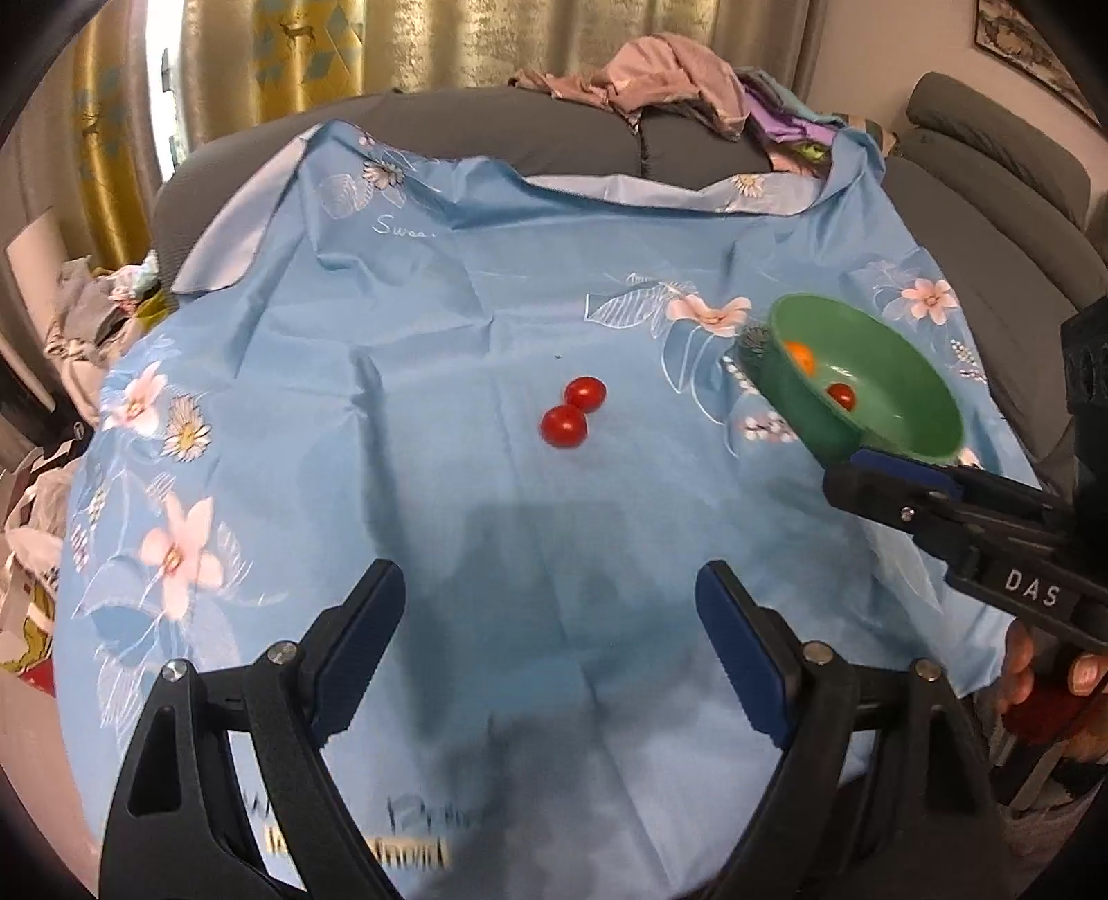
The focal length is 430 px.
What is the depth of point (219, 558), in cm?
20.0
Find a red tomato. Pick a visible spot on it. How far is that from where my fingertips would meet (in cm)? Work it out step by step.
Where the fingertips would meet: pixel (555, 563), depth ≈ 13.1 cm
Red tomato: pixel (563, 426), depth ≈ 27.4 cm
Ahead = object depth − fingertip depth = 27.4 − 13.1 = 14.3 cm
Right of the fingertips ≈ 0.5 cm
Down from the fingertips ≈ -5.1 cm
Distance = √(ahead² + right² + down²) = √(14.3² + 0.5² + (-5.1)²) = 15.2 cm
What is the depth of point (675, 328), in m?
0.35
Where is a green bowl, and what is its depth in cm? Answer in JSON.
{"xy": [906, 410], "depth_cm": 31.2}
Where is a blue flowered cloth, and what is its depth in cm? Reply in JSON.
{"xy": [359, 370], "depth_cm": 27.6}
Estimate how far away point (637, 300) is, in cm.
36.4
